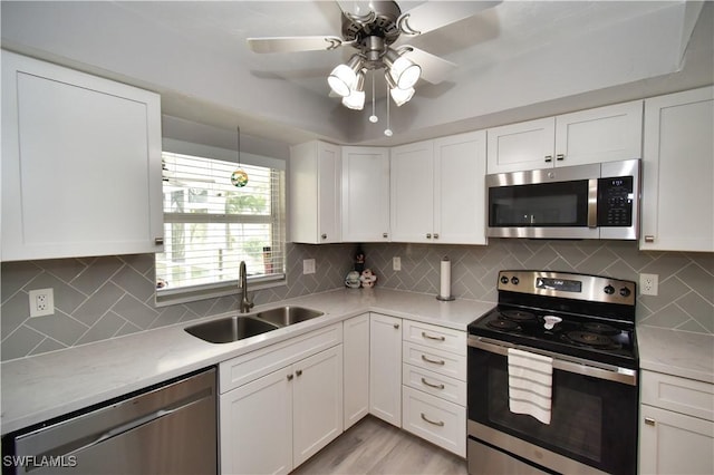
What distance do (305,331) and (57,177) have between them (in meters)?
1.33

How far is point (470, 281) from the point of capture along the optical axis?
248 cm

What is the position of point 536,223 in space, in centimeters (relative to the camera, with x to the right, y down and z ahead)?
(108, -8, 190)

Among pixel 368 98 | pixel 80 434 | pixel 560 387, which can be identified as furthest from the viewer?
pixel 368 98

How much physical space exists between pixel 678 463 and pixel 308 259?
2393 millimetres

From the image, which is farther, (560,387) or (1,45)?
(560,387)

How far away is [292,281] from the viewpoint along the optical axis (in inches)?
102

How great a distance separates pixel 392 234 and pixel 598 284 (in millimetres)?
1402

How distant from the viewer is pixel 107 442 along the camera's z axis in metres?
1.15

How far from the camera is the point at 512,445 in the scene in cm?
173

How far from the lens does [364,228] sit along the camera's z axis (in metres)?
2.60

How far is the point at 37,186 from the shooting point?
3.95ft

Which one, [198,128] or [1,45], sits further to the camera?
[198,128]

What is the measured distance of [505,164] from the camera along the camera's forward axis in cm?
202

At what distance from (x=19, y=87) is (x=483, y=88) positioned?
84.1 inches

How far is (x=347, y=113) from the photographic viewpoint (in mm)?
2512

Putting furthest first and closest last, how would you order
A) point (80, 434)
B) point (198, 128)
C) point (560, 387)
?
point (198, 128) > point (560, 387) > point (80, 434)

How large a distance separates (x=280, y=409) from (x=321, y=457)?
601mm

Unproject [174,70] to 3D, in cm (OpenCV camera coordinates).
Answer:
(-88, -81, 152)

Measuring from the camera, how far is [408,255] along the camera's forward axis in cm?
285

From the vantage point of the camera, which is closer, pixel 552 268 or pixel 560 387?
pixel 560 387

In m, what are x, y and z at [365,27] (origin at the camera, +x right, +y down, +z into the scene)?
(0.03, -0.77, 1.16)

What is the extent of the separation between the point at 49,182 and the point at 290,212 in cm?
151
